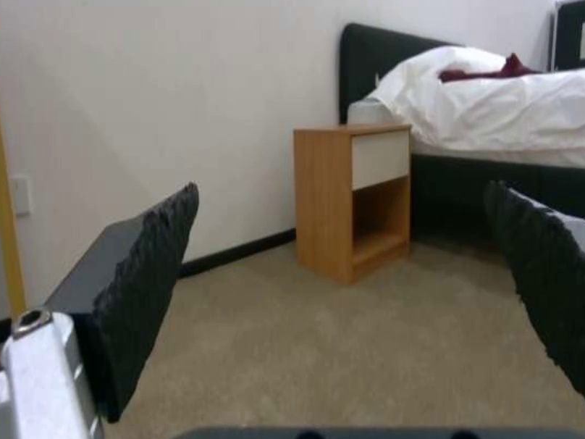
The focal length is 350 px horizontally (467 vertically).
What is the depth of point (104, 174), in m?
1.19
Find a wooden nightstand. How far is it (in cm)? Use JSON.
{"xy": [351, 167], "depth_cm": 122.3}
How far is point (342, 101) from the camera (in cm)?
187.3
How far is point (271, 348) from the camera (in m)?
0.97
